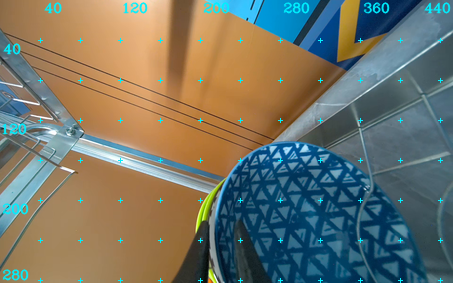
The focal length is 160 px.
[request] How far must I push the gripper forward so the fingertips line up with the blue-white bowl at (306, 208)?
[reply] 3.4 centimeters
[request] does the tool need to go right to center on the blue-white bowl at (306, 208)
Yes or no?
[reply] Yes
